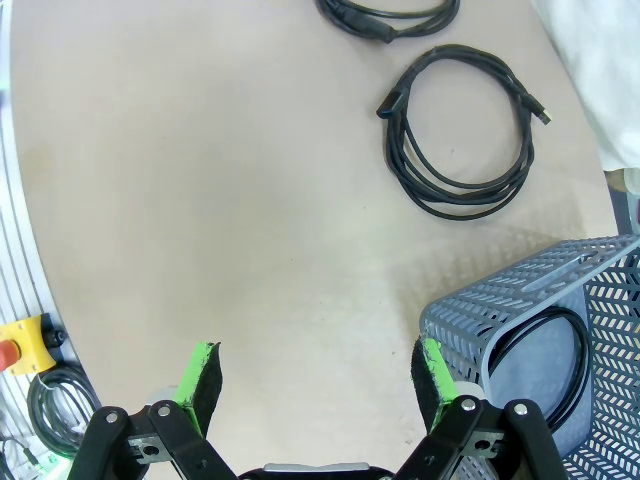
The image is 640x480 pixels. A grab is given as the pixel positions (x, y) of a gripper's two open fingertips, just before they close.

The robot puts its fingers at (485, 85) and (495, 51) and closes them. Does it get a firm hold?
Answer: Yes

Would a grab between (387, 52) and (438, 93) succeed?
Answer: No

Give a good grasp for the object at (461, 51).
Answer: [[489, 166], [512, 211]]

